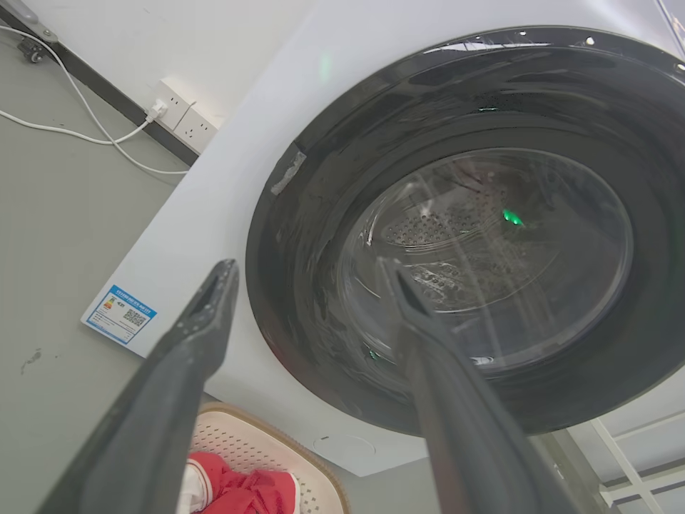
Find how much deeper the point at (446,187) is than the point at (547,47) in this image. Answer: 0.127 m
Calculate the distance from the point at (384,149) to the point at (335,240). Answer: 0.112 m
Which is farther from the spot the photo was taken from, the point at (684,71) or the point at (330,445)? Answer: the point at (330,445)
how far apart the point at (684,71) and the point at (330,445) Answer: 0.698 m
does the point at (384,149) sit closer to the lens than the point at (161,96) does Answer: yes
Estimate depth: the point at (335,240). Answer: 0.380 m
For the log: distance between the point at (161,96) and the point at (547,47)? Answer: 0.932 m
